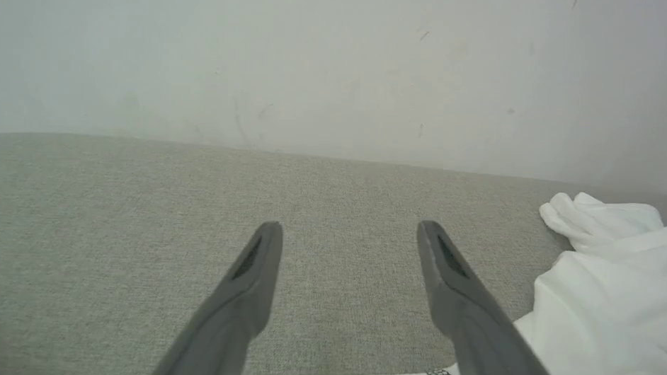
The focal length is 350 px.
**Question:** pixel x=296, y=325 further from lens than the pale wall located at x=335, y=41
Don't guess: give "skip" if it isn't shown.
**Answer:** no

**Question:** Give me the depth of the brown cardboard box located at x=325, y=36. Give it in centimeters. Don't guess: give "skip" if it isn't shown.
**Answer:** skip

